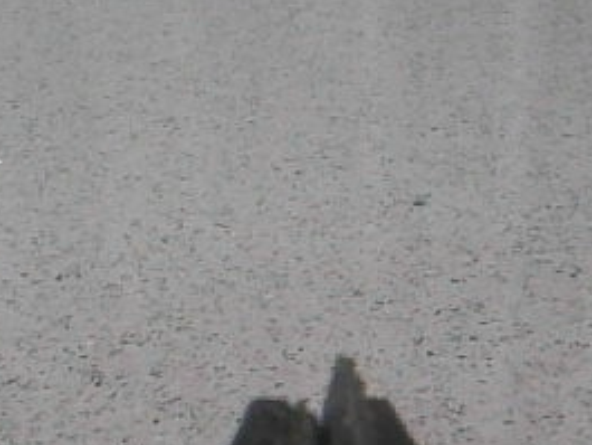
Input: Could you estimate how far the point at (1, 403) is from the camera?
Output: Somewhere near 35.8 centimetres.
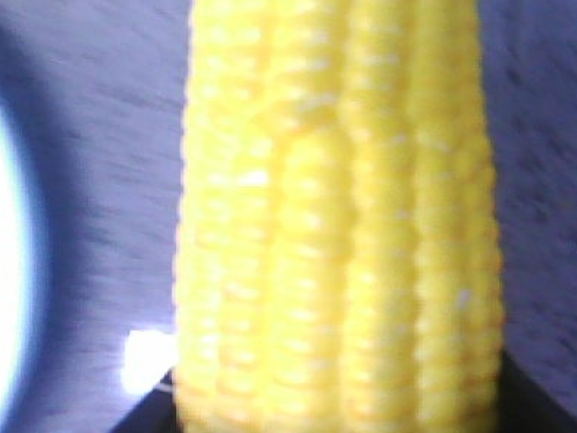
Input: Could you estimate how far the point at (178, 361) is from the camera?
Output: Somewhere near 9.4 centimetres.
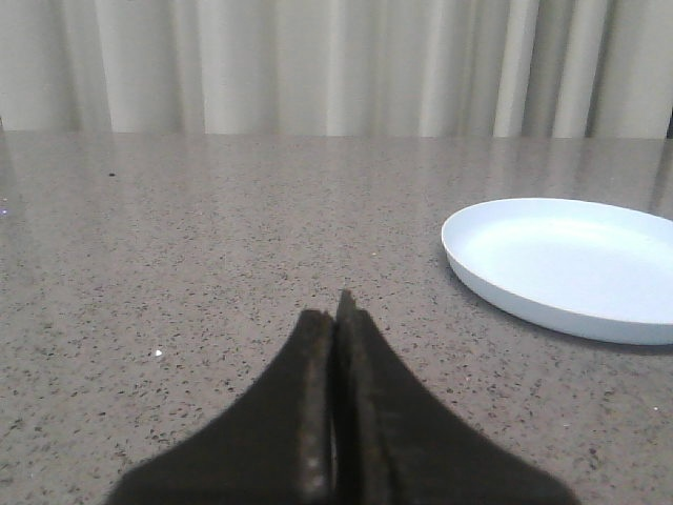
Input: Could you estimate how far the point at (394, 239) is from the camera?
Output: Somewhere near 39.6 centimetres.
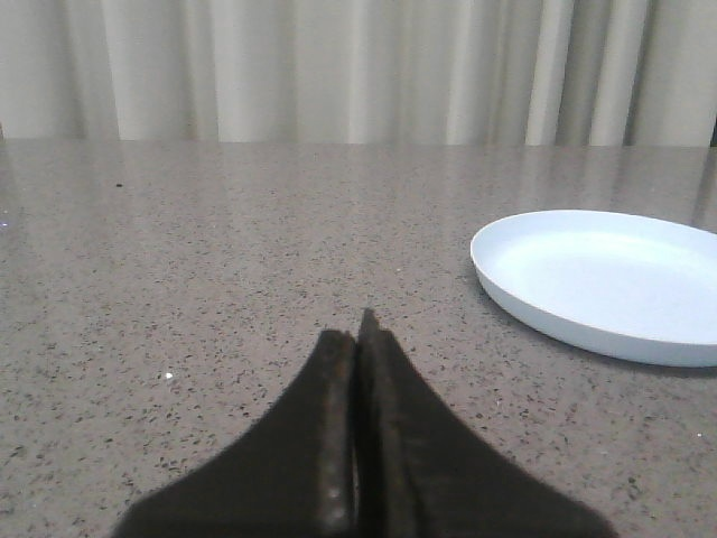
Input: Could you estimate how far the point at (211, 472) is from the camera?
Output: Somewhere near 6.6 centimetres.
